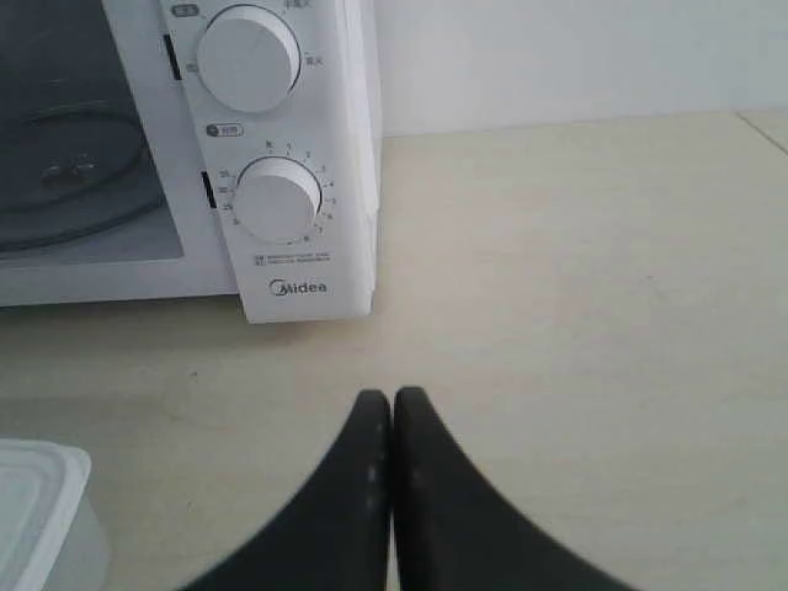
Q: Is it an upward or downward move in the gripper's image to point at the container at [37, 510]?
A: down
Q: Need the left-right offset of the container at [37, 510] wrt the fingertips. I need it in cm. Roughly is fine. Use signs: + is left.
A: +14
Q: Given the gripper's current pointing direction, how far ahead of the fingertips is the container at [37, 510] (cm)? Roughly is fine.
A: 10
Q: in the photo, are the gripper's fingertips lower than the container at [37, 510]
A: no
